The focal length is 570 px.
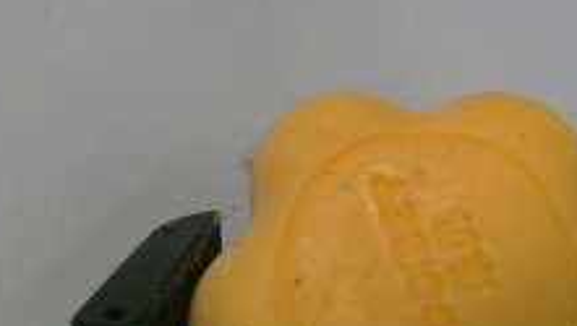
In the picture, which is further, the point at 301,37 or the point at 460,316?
the point at 301,37

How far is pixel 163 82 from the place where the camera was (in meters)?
0.18

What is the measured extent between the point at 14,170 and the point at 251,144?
68 mm

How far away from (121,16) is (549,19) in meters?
0.13

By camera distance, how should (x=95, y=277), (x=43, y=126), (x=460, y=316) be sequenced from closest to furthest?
(x=460, y=316), (x=95, y=277), (x=43, y=126)

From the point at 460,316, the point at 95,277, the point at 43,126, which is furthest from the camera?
the point at 43,126

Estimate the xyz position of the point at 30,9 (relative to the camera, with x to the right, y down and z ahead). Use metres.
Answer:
(-0.081, -0.048, 0.194)

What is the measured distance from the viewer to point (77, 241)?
0.522ft

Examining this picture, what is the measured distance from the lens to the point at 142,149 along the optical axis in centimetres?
16.9

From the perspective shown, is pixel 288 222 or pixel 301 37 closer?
pixel 288 222

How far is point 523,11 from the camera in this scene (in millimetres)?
175

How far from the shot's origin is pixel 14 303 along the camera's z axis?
0.15 metres

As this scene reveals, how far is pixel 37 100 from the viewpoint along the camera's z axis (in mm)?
180

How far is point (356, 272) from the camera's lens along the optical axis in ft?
0.20

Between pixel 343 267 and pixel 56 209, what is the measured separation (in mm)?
123

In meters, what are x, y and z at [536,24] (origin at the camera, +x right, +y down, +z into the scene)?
(0.077, -0.043, 0.173)

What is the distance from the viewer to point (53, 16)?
192mm

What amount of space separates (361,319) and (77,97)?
0.466 feet

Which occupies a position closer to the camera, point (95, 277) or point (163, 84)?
point (95, 277)

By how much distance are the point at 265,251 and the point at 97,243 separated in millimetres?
104

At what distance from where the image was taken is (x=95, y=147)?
0.17 m

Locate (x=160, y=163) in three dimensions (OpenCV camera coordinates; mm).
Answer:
(-36, 0, 166)
